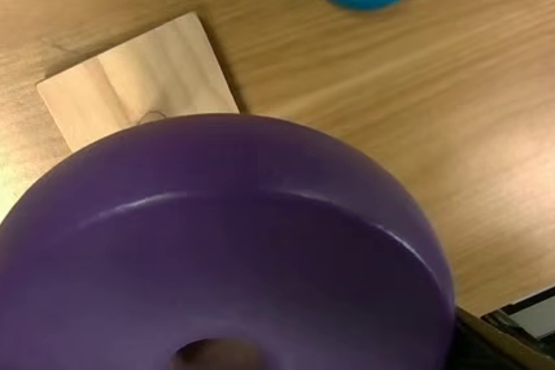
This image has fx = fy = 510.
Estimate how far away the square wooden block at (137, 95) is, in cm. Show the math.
True size: about 8.3 cm
Edges: (60, 129), (217, 61)
Size in the image = sqrt((217 - 60)^2 + (129 - 61)^2) = 171 px
Depth = focal length * true size / size in the image = 510 * 8.3 / 171 = 24.8 cm
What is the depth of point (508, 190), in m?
0.324
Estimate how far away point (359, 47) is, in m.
0.281
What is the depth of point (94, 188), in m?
0.067
